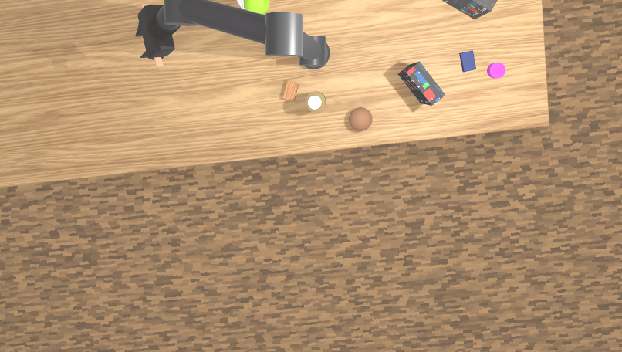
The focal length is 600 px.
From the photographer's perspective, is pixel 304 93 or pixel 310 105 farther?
pixel 304 93

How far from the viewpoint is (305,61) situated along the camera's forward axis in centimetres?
132.6

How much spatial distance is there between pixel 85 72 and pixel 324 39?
0.607 meters

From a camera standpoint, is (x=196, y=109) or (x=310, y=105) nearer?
(x=310, y=105)

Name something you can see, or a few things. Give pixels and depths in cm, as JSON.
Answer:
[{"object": "bottle", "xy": [315, 101], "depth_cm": 134.3}, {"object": "ball", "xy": [360, 119], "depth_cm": 141.3}, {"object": "block", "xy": [468, 61], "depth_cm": 142.1}, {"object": "box", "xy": [421, 83], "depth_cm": 127.7}]

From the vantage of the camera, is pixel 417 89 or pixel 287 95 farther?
pixel 287 95

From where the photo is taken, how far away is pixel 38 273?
95.71 inches

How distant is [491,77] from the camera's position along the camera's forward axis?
1.440m

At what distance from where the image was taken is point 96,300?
2438 millimetres

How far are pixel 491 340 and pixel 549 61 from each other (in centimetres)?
110.6

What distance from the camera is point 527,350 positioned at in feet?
7.845

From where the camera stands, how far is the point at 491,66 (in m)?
1.412

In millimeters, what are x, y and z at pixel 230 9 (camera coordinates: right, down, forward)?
(-132, -272, 982)

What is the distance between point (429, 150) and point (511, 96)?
85.0 cm

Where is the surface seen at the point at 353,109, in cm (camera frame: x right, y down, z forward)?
(10.5, -16.3, 146.7)

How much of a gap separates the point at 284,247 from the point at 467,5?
131.5cm

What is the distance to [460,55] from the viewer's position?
142.8cm

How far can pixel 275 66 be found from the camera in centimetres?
146.0
